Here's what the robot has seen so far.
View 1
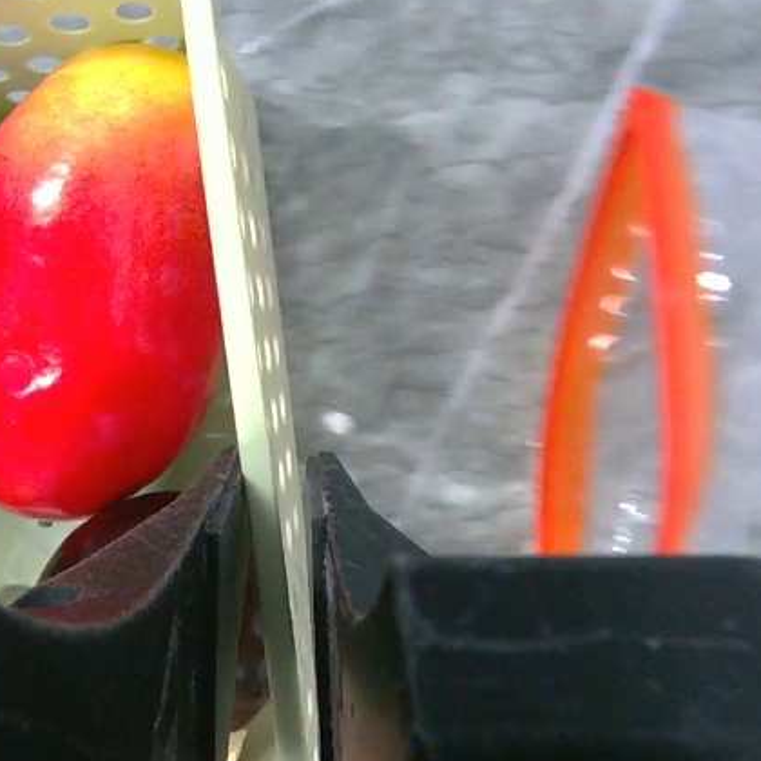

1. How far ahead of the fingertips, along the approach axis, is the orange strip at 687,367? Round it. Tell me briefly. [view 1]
Approx. 1 centimeter.
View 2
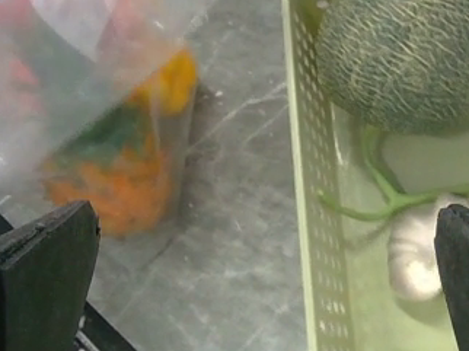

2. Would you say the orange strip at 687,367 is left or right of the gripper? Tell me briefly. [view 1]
The answer is right.
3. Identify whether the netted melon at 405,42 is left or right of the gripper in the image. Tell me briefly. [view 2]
My answer: right.
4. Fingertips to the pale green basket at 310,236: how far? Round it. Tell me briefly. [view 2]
21 centimeters away.
